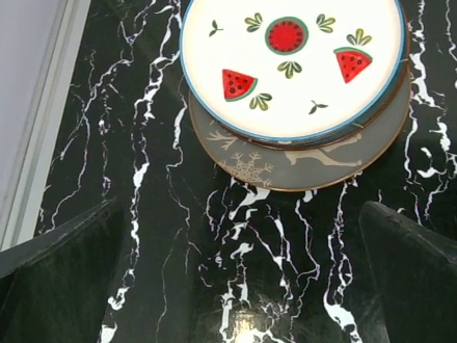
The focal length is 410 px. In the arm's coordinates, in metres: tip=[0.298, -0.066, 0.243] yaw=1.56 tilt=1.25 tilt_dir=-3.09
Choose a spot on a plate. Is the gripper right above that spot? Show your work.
Plate: at (294, 35)
Where the gripper would land: (293, 277)
Error right in the image ≈ 0.012 m
Error up in the image ≈ 0.216 m
Image right, in the arm's axes = (cos(yaw), sin(yaw)) = (cos(1.56), sin(1.56)) = (0.011, 1.000)
Image up, in the arm's axes = (-sin(yaw), cos(yaw)) = (-1.000, 0.011)
Move = error right * image right + error up * image up = 0.012 * (0.011, 1.000) + 0.216 * (-1.000, 0.011) = (-0.216, 0.014) m
Goal = tip + move = (0.298, -0.066) + (-0.216, 0.014) = (0.082, -0.052) m
Distance to move = sqrt((-0.216)^2 + 0.014^2) = 0.216 m
Lined up (within 0.02 m)? 0.216 >= 0.02, so no
